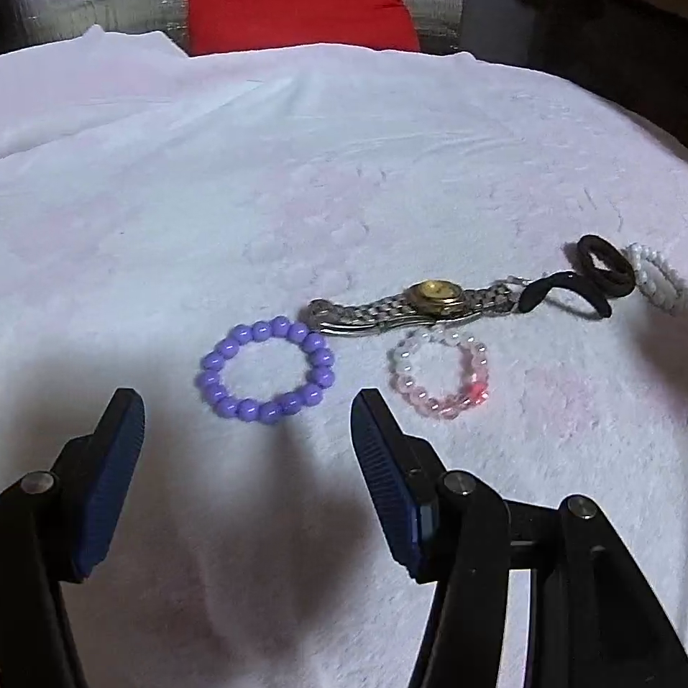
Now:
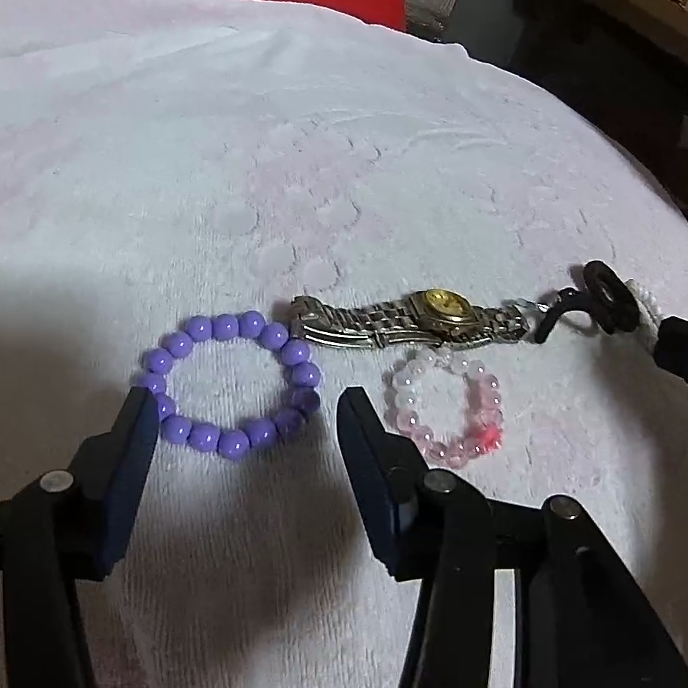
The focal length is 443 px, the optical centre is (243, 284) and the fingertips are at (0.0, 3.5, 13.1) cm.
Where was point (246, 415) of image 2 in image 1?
[280, 392]
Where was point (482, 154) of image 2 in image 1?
[487, 156]
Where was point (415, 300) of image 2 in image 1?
[412, 292]
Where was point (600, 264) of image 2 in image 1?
[593, 237]
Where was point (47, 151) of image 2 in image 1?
[112, 215]
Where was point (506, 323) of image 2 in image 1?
[495, 299]
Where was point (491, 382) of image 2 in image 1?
[479, 348]
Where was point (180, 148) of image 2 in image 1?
[220, 198]
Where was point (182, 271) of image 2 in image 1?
[227, 295]
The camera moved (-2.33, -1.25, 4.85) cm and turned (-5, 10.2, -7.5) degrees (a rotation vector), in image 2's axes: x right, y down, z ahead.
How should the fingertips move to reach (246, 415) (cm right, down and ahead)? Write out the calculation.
In image 1: (280, 392)
Lens distortion: small
Without the rotation = (280, 392) rotated by (5, -10.2, 7.5) degrees = (189, 351)
Disparity in y = 351 − 415 = -64 px
Pixels from centre = 351 − 284 = 67 px
Depth = (focal length × move down − pixels from centre × move ahead) / disparity = (443 × (-1.25) − 67 × 4.85) / (-64) = (-553.75 − 324.95) / (-64) = -878.7 / (-64) = 13.7 cm
Right of the camera = (x − centre x) × depth / focal length = (246 − 243) × 13.7 / 443 = 0.1 cm
Down from the camera = (y − centre y) × depth / focal length = (415 − 284) × 13.7 / 443 = 4.1 cm
From the fingertips = (right, down, depth) − fingertips = (0.1, 4.1, 13.7) − (0.0, 3.5, 13.1) = (0.1, 0.6, 0.6) cm
Would closing now pinch that exact spot? yes
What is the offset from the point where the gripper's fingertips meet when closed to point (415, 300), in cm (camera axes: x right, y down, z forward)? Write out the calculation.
In image 1: (412, 292)
Lens distortion: small
Without the rotation = (412, 292) rotated by (5, -10.2, 7.5) degrees = (327, 270)
Disparity in x = 327 − 415 = -88 px
Pixels from centre = 327 − 243 = 84 px
Depth = (focal length × move right − pixels from centre × move ahead) / disparity = (443 × (-2.33) − 84 × 4.85) / (-88) = (-1032.19 − 407.4) / (-88) = -1439.59 / (-88) = 16.4 cm
Right of the camera ≈ 6.8 cm
Down from the camera ≈ 0.6 cm
From the fingertips = (right, down, depth) − fingertips = (6.8, 0.6, 16.4) − (0.0, 3.5, 13.1) = (6.8, -2.9, 3.3) cm
Would closing now pinch that exact spot? no
